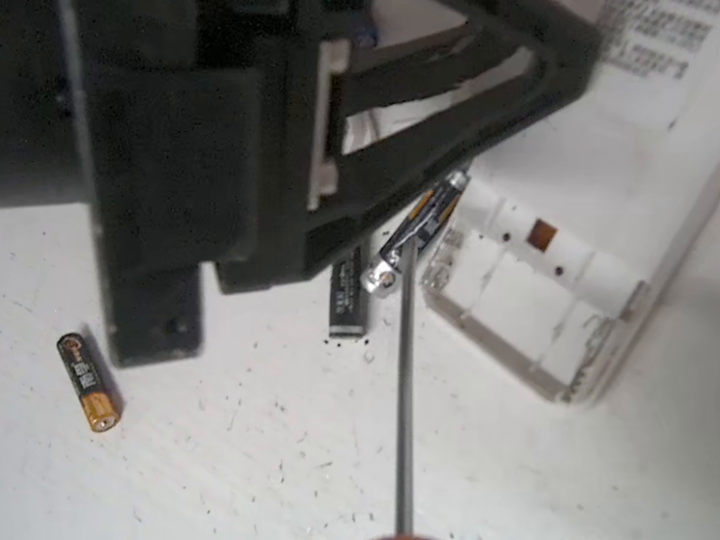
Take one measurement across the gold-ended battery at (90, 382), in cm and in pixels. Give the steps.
Real size ≈ 4.3 cm
Edge pixels: (69, 332), (110, 427)
Size in pixels = sqrt((110 - 69)^2 + (427 - 332)^2) = 103 px
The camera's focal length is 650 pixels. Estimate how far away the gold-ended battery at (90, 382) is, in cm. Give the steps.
Depth = focal length * real size / size in pixels = 650 * 4.3 / 103 = 27.1 cm
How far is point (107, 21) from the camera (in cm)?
7.0
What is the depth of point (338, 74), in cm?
10.7
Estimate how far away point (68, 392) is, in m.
0.273
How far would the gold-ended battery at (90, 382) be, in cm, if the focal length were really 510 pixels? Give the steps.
Depth = focal length * real size / size in pixels = 510 * 4.3 / 103 = 21.3 cm
